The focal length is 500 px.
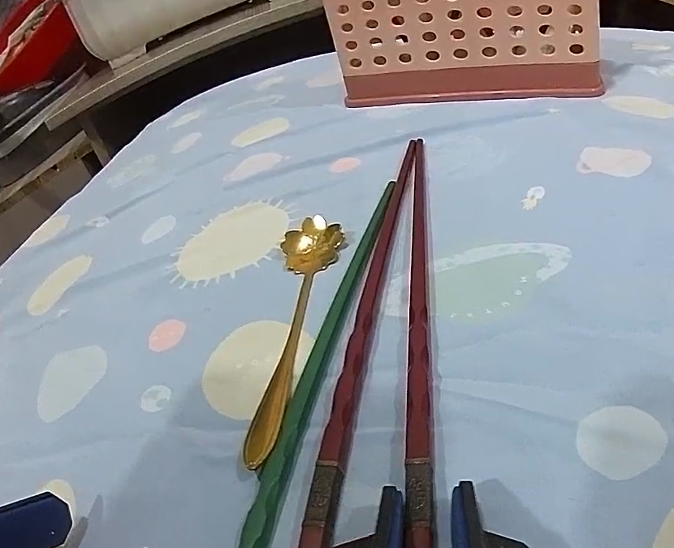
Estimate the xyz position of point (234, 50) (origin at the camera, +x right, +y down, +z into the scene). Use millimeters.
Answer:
(-154, -319, 656)

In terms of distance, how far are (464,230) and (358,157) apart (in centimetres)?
10.5

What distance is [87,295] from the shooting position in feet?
0.890

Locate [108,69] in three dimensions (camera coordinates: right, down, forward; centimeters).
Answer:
(-40.7, -37.1, 76.8)

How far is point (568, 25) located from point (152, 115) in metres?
0.609

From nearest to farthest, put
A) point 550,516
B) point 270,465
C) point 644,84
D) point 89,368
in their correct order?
1. point 550,516
2. point 270,465
3. point 89,368
4. point 644,84

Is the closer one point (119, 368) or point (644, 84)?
point (119, 368)

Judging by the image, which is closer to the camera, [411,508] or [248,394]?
[411,508]

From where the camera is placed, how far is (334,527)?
0.121 metres

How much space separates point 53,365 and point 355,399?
6.81 inches

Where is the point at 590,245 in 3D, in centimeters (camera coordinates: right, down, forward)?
(9.6, -1.4, 17.6)

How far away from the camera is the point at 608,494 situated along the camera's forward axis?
10.3cm

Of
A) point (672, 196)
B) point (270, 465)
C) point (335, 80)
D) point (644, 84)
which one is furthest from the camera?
point (335, 80)

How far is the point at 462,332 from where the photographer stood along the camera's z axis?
16.1 centimetres

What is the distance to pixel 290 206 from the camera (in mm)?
264

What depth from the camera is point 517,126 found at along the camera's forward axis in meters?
0.272

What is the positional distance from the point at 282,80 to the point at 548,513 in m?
0.476

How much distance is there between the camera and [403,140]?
0.289 m

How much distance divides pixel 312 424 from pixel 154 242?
18.2 cm

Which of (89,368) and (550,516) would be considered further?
(89,368)

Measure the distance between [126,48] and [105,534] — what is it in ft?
2.485

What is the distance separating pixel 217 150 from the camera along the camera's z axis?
37.4 cm

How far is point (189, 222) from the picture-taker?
0.957 ft
